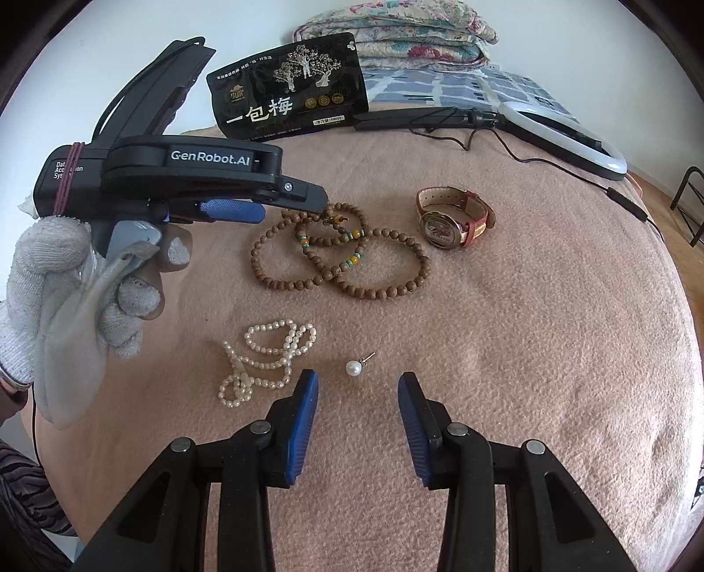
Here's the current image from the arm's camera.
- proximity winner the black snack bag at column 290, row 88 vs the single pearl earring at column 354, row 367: the single pearl earring
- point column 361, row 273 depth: 181 millimetres
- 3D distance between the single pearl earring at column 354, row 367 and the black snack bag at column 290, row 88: 389 millimetres
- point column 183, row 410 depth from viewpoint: 143 millimetres
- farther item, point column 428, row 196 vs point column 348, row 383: point column 428, row 196
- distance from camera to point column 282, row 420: 81 millimetres
